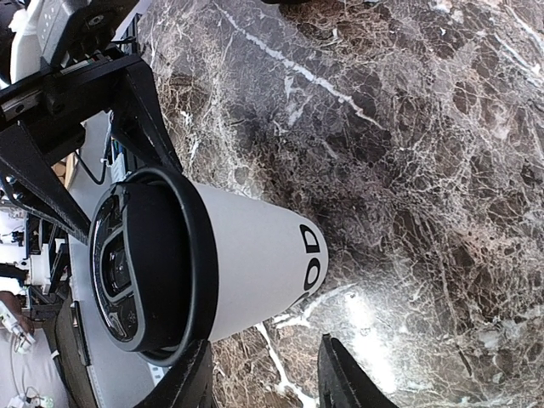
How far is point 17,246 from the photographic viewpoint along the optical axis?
2.473m

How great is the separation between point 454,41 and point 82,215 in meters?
0.232

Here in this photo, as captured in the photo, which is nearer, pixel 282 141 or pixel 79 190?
pixel 282 141

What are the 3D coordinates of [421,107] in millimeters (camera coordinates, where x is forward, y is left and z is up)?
(147, -92, 57)

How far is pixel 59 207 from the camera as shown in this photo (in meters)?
0.121

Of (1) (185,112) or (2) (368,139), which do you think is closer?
(2) (368,139)

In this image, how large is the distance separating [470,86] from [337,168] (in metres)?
0.099

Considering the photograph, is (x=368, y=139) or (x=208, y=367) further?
(x=368, y=139)

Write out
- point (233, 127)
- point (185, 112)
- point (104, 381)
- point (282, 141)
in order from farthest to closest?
1. point (104, 381)
2. point (185, 112)
3. point (233, 127)
4. point (282, 141)

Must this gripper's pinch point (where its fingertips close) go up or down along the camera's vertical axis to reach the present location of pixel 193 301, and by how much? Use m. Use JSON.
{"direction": "up", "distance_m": 0.021}

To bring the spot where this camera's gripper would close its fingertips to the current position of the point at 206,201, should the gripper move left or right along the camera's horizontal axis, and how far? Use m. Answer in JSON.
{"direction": "left", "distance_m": 0.022}

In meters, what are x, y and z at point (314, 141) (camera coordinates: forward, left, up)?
(0.196, -0.035, 0.043)

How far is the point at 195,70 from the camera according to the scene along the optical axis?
12.14 inches

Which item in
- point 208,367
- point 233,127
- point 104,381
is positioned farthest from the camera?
point 104,381

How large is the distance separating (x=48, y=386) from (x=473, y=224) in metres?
1.109

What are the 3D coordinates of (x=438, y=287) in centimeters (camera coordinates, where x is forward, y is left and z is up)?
(13.4, -9.4, -4.5)

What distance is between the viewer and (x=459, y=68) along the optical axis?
130mm

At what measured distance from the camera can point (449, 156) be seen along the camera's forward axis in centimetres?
13.6

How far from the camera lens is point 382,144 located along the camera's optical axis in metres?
0.163

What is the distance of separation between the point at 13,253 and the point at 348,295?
144.32 inches

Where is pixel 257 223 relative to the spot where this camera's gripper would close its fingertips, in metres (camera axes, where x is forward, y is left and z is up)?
(0.034, 0.003, 0.043)

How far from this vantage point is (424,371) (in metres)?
0.130

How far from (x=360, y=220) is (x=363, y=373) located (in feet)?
0.367

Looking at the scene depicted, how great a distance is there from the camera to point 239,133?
0.246 m

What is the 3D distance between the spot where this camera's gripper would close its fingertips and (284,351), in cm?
11.7

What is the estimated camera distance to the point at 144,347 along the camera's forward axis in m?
0.092

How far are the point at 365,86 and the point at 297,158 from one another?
69mm
